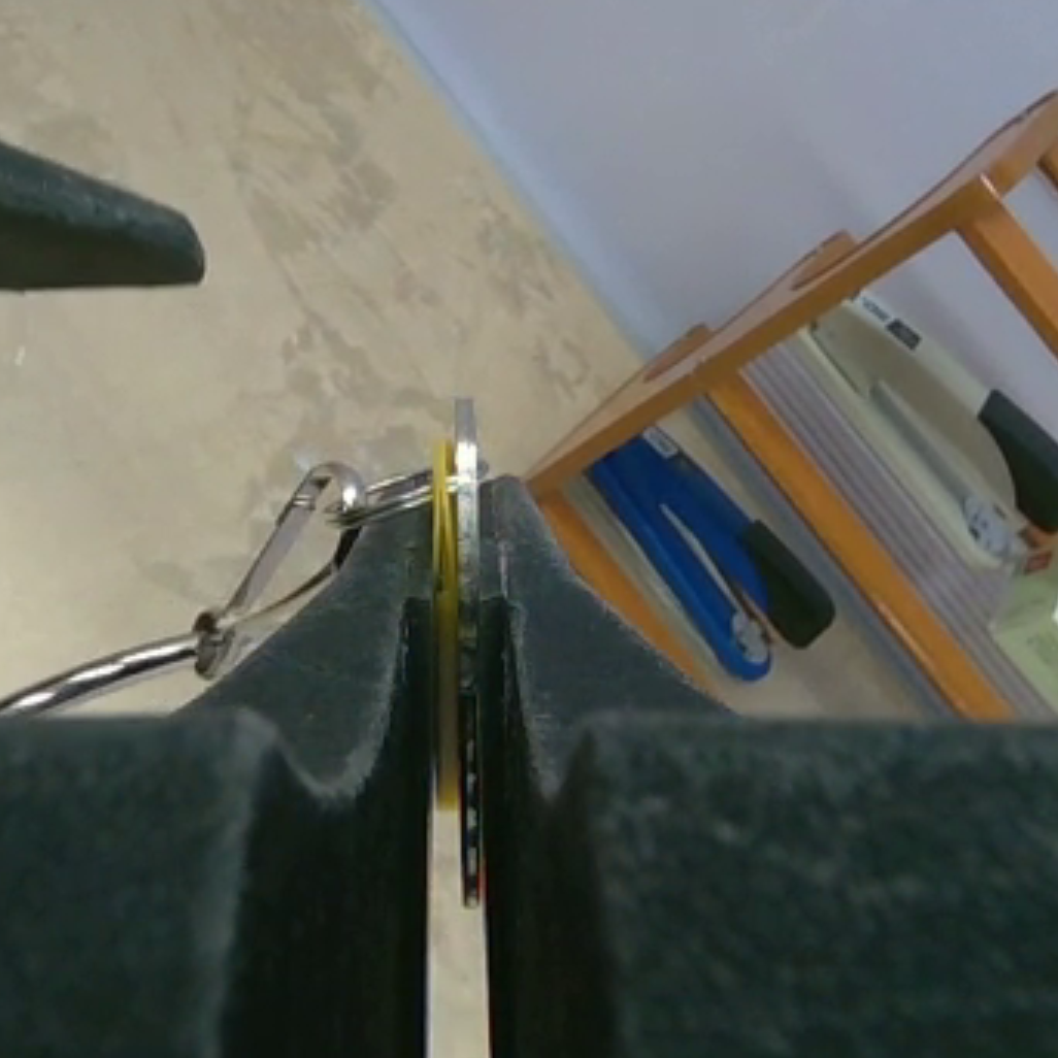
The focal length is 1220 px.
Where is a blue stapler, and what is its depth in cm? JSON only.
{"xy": [737, 583], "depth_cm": 63.5}
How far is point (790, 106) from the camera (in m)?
0.661
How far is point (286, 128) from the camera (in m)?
0.669
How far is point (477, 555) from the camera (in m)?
0.114
